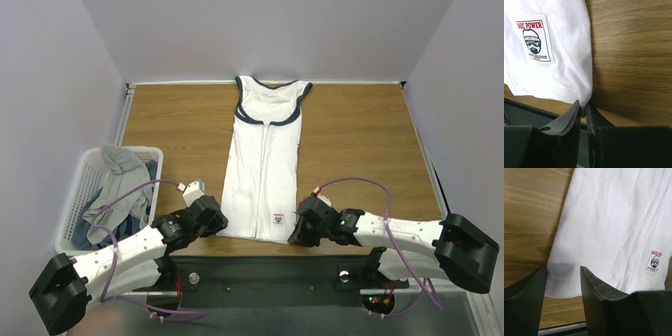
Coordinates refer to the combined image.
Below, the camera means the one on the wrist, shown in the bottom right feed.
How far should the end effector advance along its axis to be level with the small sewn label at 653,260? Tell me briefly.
Something like 2.3 inches.
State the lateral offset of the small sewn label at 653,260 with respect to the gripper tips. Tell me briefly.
Approximately 6.2 inches right.
